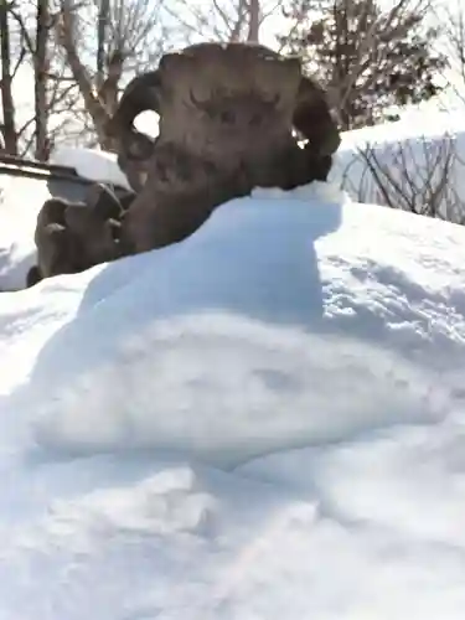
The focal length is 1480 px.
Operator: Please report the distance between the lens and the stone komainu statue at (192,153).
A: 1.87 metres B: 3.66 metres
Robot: B
